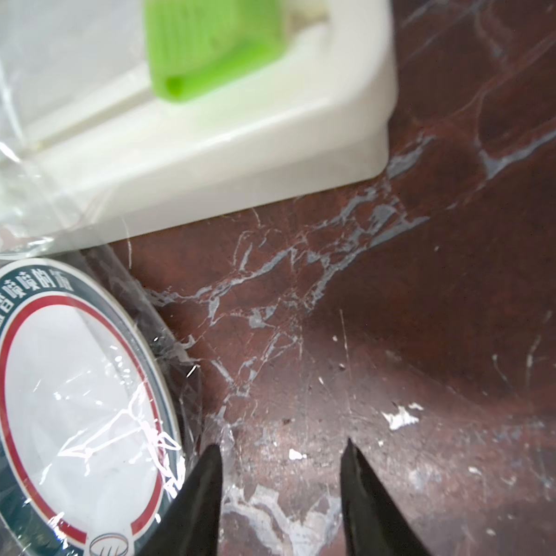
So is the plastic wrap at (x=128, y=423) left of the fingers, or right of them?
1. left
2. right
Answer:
1
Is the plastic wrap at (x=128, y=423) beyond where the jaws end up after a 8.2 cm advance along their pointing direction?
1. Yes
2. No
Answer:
2
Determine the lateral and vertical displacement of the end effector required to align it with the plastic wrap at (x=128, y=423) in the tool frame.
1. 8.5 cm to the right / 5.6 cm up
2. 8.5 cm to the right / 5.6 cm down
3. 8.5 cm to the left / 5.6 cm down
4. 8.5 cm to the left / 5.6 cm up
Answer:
3
